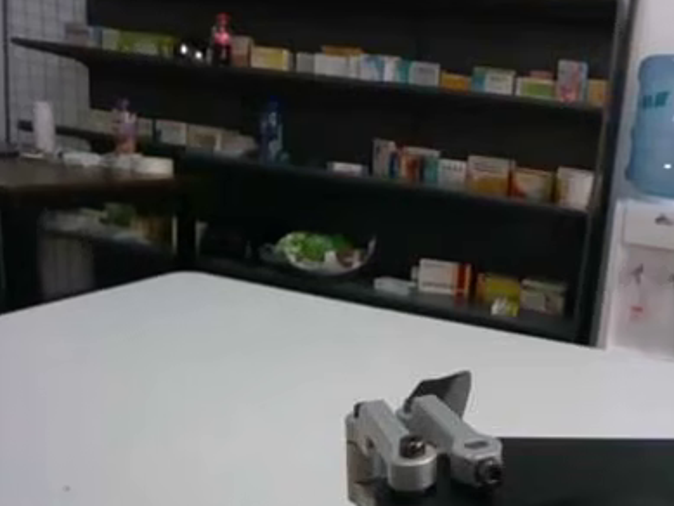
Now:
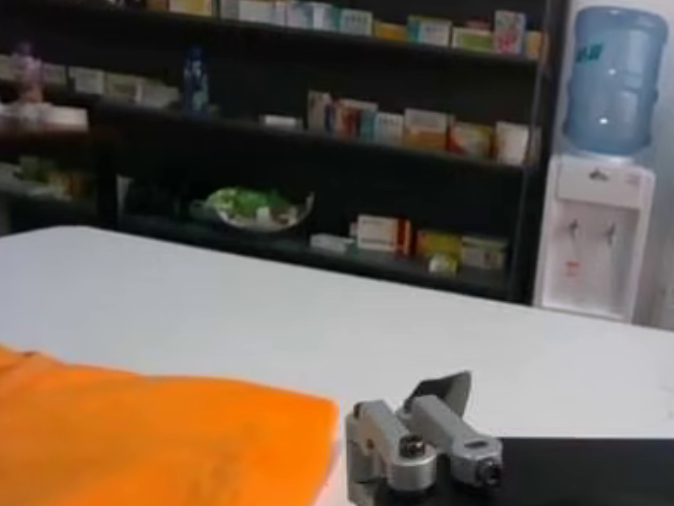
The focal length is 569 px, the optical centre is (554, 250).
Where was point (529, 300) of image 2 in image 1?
[591, 343]
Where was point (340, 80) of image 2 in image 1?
[408, 129]
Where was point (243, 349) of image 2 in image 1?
[372, 396]
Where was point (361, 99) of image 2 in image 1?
[425, 147]
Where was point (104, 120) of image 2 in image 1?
[187, 169]
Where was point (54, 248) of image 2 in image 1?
[176, 293]
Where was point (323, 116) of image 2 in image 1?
[387, 163]
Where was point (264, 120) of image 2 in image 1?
[332, 167]
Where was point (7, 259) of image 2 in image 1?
[139, 303]
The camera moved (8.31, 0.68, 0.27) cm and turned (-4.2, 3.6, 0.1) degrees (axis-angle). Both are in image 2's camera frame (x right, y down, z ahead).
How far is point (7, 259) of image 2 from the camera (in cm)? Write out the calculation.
Same point in image 1: (139, 303)
Lens distortion: small
Without the rotation = (139, 303) rotated by (4.2, -3.6, -0.1) degrees = (84, 264)
Shift in x = 84 - 7 = 77 px
Pixels from centre = 84 - 554 = -470 px
Depth = (focal length × move right - pixels from centre × move ahead) / shift = (569 × 8.31 - (-470) × 0.27) / 77 = (4728.39 - (-126.9)) / 77 = 4855.29 / 77 = 63.1 cm
